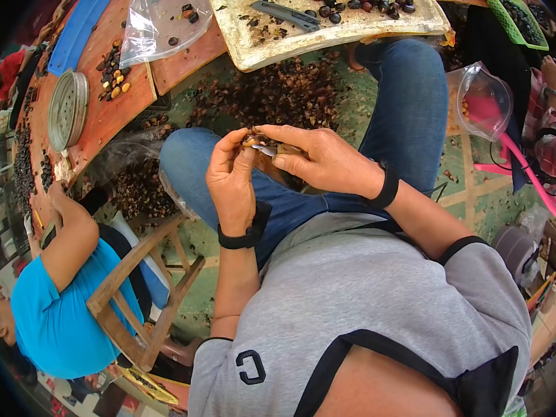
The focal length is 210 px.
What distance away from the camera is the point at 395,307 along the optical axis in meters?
0.161

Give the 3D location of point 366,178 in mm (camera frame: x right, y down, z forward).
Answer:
(100, -35, 226)

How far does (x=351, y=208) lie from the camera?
370mm

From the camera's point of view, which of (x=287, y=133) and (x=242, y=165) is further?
(x=242, y=165)

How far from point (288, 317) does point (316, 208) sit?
244mm

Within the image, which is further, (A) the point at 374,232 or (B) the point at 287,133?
(A) the point at 374,232

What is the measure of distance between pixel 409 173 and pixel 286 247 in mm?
242

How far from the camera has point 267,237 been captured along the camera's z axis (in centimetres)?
41.1

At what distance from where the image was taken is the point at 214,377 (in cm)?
17.5

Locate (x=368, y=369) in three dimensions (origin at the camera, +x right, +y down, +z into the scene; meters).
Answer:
(0.079, 0.146, 0.140)

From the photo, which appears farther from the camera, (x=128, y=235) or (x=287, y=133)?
(x=128, y=235)

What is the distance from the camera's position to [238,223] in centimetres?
28.9

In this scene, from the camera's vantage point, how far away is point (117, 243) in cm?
54.3

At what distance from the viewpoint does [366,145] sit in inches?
13.89

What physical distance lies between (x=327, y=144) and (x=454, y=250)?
0.757ft

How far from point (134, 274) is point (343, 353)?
61.1 cm

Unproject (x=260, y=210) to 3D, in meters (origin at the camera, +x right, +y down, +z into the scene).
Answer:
(-0.029, 0.003, 0.358)

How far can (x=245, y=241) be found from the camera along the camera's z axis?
308mm

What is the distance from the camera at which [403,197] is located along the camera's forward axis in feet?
0.760

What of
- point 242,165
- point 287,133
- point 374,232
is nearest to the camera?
point 287,133

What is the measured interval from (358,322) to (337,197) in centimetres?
27.8

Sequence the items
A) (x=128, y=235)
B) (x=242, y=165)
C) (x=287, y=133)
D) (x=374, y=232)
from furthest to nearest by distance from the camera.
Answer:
(x=128, y=235) > (x=374, y=232) > (x=242, y=165) > (x=287, y=133)

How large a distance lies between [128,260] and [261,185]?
42.6 centimetres
